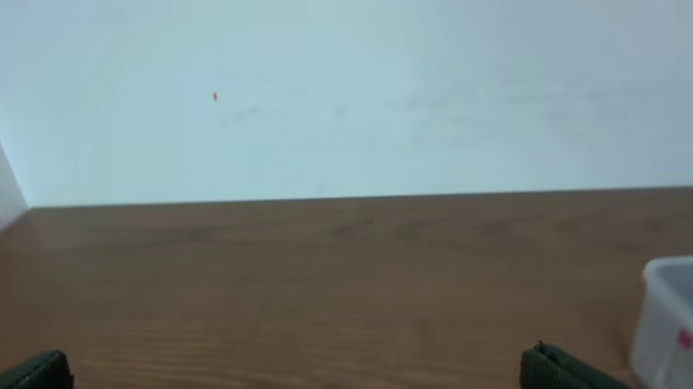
Relative to where the hand is now, is the container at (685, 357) left or right? right
